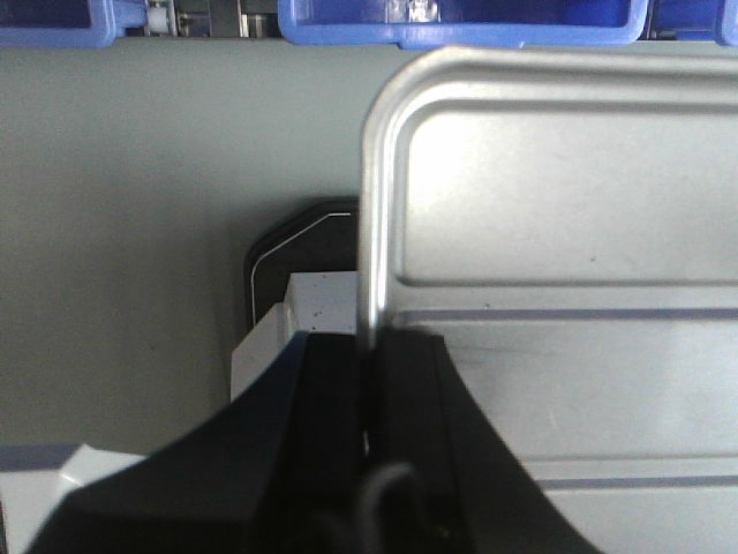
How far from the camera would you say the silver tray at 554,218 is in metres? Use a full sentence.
Looking through the camera, the silver tray at 554,218 is about 0.120 m away.

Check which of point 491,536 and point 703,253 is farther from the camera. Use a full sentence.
Of the pair point 491,536 and point 703,253, the one farther out is point 703,253.

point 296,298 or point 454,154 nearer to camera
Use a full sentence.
Comparing how far point 296,298 and point 454,154 are from the camera, the nearer is point 454,154.

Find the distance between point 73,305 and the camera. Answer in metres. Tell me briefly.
By my estimate, point 73,305 is 0.951 m from the camera.

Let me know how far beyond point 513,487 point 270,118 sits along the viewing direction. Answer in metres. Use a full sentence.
The depth gap between point 513,487 and the farther point 270,118 is 0.838 m.

